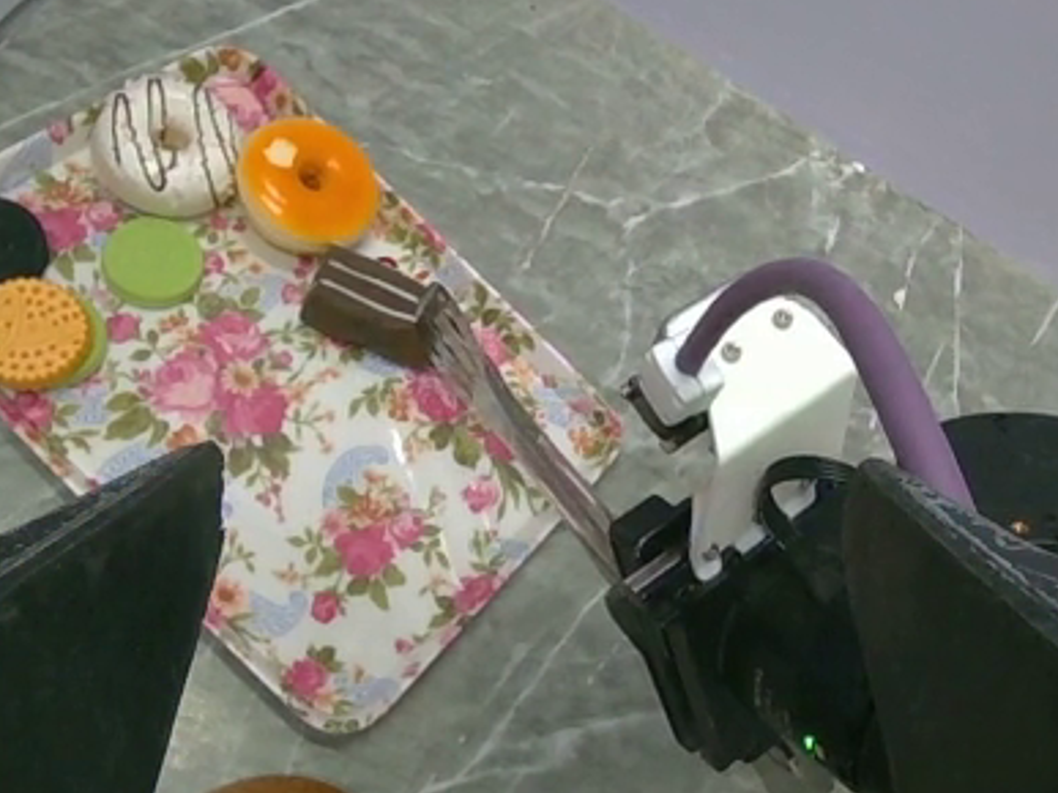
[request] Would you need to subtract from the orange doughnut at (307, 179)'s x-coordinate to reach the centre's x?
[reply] no
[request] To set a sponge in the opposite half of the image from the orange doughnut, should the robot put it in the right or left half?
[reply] right
